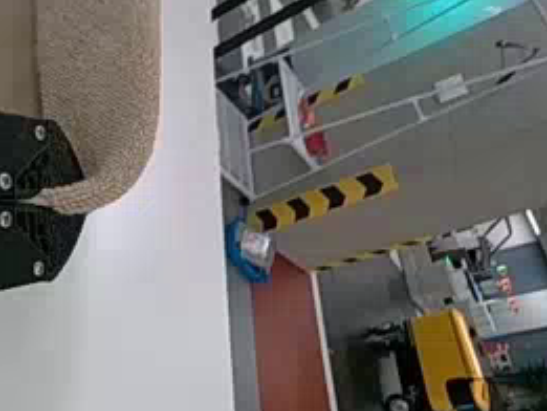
Work out how much farther the spot at (378, 273) lies from the camera than the spot at (470, 22) does. I need it in metres.
Answer: Approx. 2.81 m.
Is the spot at (445, 7) at less than 1 m from the camera?
Answer: No.
Straight-line distance, the spot at (378, 273) to the spot at (445, 7), in metres?
Answer: Approx. 3.30 m.
How far are the spot at (302, 357) and the spot at (468, 223) from each other, in metres?
Answer: Approx. 1.19 m.
